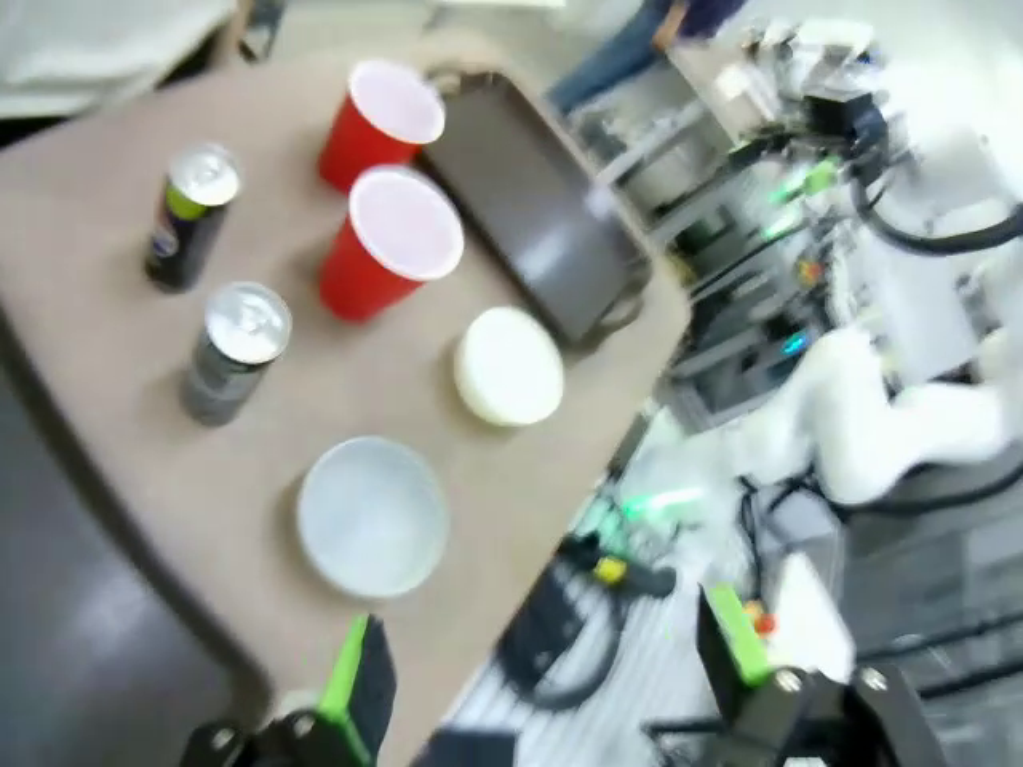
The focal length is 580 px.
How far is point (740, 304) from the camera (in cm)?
218.6
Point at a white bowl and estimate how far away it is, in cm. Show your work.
Pixel: (374, 520)
Endpoints: (299, 493), (445, 542)
Size in pixels = sqrt((445 - 299)^2 + (542 - 493)^2) = 154 px
Physical size: about 11.5 cm
Distance = focal length * physical size / size in pixels = 580 * 11.5 / 154 = 43.3 cm
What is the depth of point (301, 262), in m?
0.477
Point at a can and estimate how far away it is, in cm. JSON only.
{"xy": [246, 328], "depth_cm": 29.8}
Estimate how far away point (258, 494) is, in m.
0.398
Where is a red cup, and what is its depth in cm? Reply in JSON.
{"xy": [392, 111], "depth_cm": 42.3}
